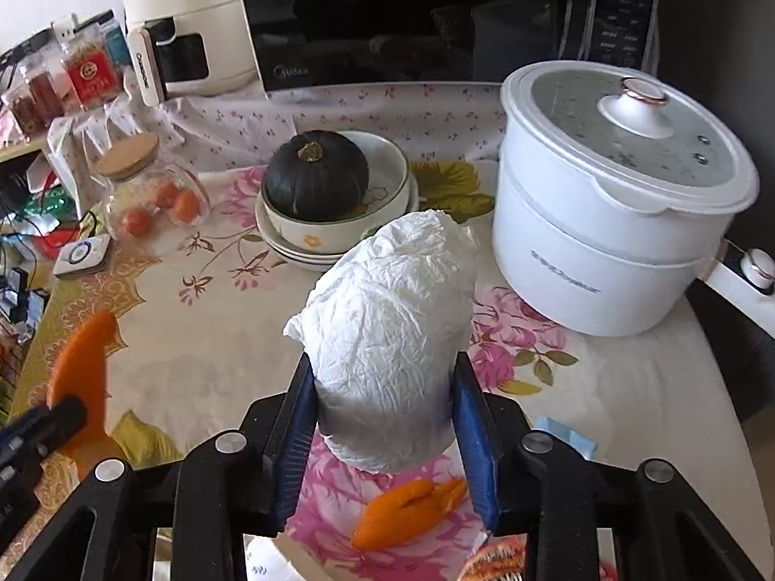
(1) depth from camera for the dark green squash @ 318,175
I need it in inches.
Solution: Maybe 14.8 inches.
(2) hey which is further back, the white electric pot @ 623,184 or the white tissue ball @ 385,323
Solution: The white electric pot is further.
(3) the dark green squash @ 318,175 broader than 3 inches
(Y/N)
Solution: Y
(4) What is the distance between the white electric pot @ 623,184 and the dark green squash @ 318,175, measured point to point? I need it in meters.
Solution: It's about 0.262 meters.
